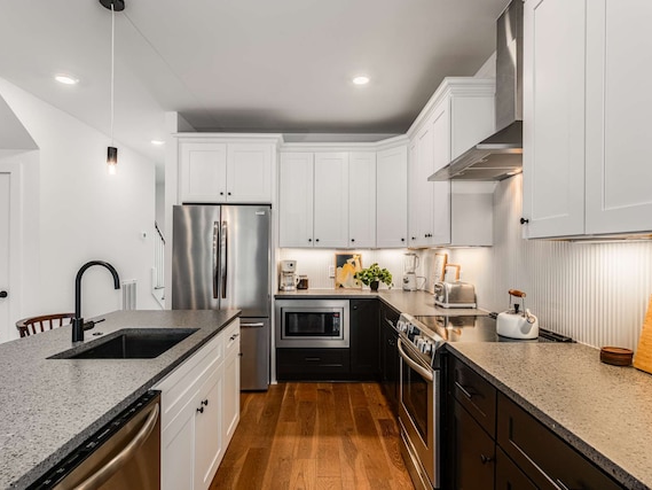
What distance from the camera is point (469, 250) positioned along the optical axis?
123 inches

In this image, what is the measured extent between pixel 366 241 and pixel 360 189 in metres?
0.56

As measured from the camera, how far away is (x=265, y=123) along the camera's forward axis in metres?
4.35

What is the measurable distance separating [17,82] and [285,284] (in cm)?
294

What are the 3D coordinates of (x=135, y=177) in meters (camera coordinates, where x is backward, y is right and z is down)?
(-5.57, -2.69, -0.96)

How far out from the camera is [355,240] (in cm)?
425

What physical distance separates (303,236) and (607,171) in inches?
128

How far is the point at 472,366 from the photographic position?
5.08ft

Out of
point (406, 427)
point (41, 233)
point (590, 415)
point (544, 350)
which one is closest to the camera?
point (590, 415)

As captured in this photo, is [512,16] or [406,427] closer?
[512,16]

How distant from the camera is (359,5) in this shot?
2.19 m

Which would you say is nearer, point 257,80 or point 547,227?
point 547,227

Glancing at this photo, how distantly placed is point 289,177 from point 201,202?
0.95m

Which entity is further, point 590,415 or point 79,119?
point 79,119

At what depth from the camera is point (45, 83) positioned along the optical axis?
326 centimetres

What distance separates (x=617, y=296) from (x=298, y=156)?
3.23 m

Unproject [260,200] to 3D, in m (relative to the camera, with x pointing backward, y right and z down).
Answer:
(-3.97, -0.66, -0.45)

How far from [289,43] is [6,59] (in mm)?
2080

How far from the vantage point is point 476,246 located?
9.19ft

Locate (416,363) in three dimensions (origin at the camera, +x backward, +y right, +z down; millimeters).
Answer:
(-2155, 495, 646)

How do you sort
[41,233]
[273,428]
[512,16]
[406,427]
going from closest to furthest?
[512,16], [406,427], [273,428], [41,233]

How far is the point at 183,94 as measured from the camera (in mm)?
3519

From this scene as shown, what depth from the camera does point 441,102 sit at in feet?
8.97
